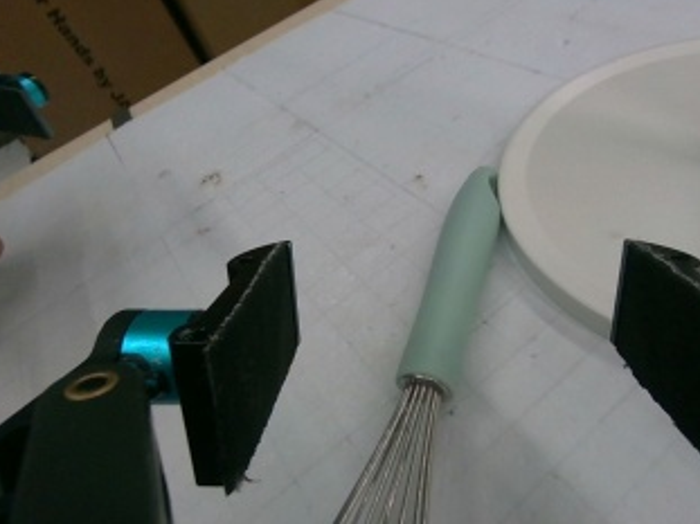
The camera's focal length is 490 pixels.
- Planning a pinch grasp on the mint-green handle: how wide is it? Report lengths in cm. Leave out the unit.
= 2.2
- What's the 3D distance the mint-green handle located at <433, 354> to the whisk located at <404, 450>? Report lengths in cm. Leave out the unit.
= 3.4
